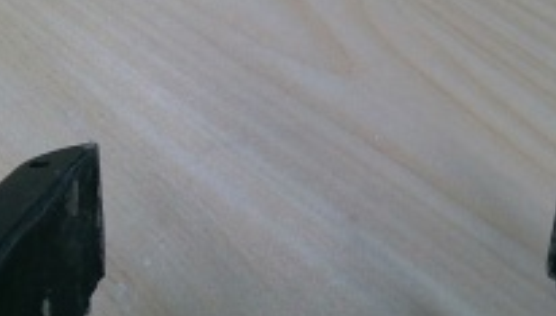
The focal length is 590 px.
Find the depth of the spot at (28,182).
7.5 centimetres
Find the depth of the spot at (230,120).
13.9 centimetres
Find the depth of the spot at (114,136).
13.5 centimetres
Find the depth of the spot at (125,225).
12.5 centimetres
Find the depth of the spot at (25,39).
14.6 centimetres
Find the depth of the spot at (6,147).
13.2 centimetres
